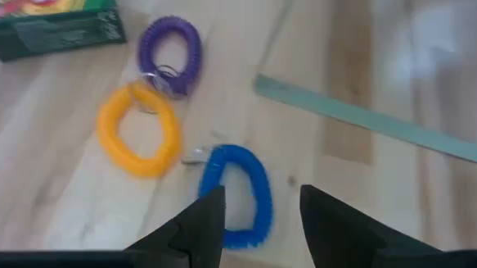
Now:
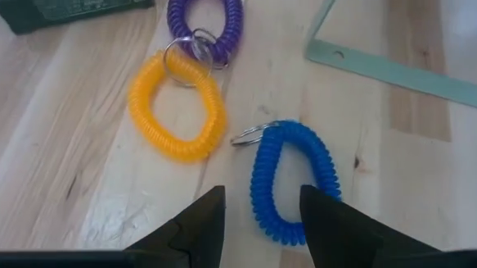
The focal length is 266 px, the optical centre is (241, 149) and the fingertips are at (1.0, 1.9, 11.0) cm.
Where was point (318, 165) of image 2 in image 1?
[257, 183]
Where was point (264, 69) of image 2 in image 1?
[218, 100]
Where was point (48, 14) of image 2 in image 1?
[32, 47]
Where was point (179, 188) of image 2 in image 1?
[135, 199]
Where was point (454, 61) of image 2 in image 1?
[380, 99]
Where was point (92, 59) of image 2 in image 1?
[69, 86]
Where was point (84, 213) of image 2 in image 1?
[49, 219]
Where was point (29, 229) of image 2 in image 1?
out of view
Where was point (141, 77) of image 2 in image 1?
[109, 104]
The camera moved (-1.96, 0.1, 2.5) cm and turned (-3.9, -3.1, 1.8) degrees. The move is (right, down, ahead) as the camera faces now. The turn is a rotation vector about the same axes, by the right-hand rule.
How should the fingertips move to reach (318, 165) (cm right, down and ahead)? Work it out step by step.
In image 1: (257, 183)
Lens distortion: small
Corrected for the turn = (257, 183) rotated by (3.9, 3.1, -1.8) degrees = (272, 164)
Shift in x = 272 - 318 = -46 px
Pixels from centre = 272 - 241 = 31 px
Depth = (focal length * move right - pixels from centre * move ahead) / shift = (266 * (-1.96) - 31 * 2.5) / (-46) = (-521.36 - 77.5) / (-46) = -598.86 / (-46) = 13.0 cm
Right of the camera = (x - centre x) * depth / focal length = (318 - 241) * 13.0 / 266 = 3.8 cm
Down from the camera = (y - centre y) * depth / focal length = (165 - 149) * 13.0 / 266 = 0.8 cm
From the fingertips = (right, down, depth) - fingertips = (3.8, 0.8, 13.0) - (1.0, 1.9, 11.0) = (2.8, -1.1, 2.0) cm
Between the fingers? no
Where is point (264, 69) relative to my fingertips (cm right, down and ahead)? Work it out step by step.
In image 1: (218, 100)
Lens distortion: small
Corrected for the turn = (218, 100) rotated by (3.9, 3.1, -1.8) degrees = (230, 82)
Shift in x = 230 - 264 = -34 px
Pixels from centre = 230 - 241 = -11 px
Depth = (focal length * move right - pixels from centre * move ahead) / shift = (266 * (-1.96) - (-11) * 2.5) / (-34) = (-521.36 - (-27.5)) / (-34) = -493.86 / (-34) = 14.5 cm
Right of the camera = (x - centre x) * depth / focal length = (264 - 241) * 14.5 / 266 = 1.3 cm
Down from the camera = (y - centre y) * depth / focal length = (69 - 149) * 14.5 / 266 = -4.4 cm
From the fingertips = (right, down, depth) - fingertips = (1.3, -4.4, 14.5) - (1.0, 1.9, 11.0) = (0.3, -6.3, 3.5) cm
Between the fingers? no
